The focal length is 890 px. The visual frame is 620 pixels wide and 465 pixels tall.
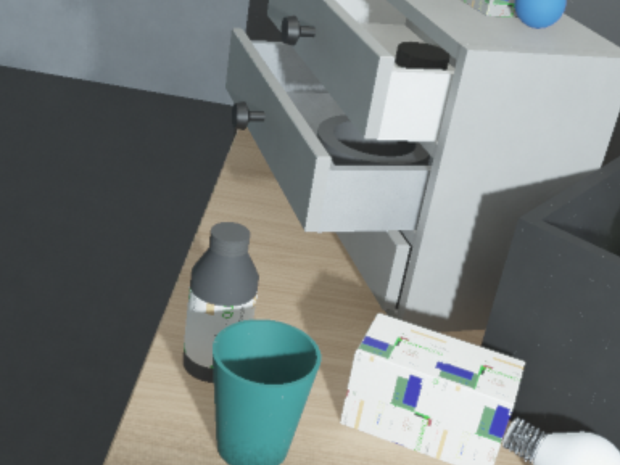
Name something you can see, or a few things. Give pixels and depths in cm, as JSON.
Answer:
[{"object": "box", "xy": [432, 393], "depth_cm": 64.4}]

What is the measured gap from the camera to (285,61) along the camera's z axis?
980 mm

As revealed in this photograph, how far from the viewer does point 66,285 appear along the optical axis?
2.416 metres

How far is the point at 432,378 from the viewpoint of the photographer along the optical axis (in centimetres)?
63.9

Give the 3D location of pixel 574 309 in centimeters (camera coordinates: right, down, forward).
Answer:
(19.4, 5.7, 64.9)

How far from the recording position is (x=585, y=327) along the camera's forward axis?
0.648 metres

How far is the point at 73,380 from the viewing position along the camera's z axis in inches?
82.47

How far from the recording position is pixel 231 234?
665 millimetres

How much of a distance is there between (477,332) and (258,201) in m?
0.292

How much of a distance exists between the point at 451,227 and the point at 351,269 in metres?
0.159

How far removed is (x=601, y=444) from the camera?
620 mm

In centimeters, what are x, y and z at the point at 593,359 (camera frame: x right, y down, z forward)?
(20.9, 9.4, 65.2)

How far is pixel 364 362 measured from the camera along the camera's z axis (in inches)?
25.74
